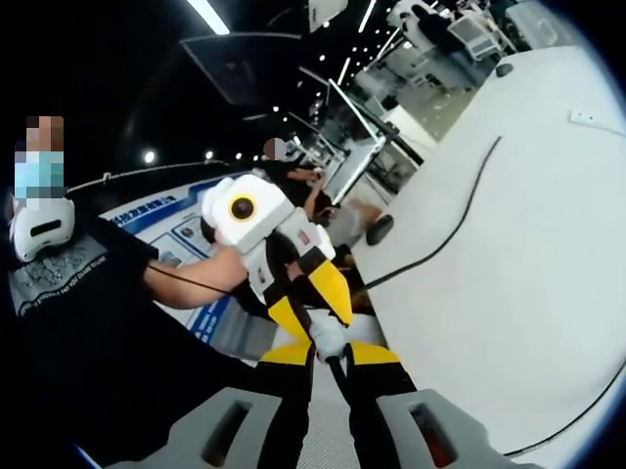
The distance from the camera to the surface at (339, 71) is 3590 mm.
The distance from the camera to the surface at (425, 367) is 218 mm.
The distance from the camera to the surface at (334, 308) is 153 mm.
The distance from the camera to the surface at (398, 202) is 573 mm.
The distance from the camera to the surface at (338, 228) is 1377 mm.
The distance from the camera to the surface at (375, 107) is 2129 mm.
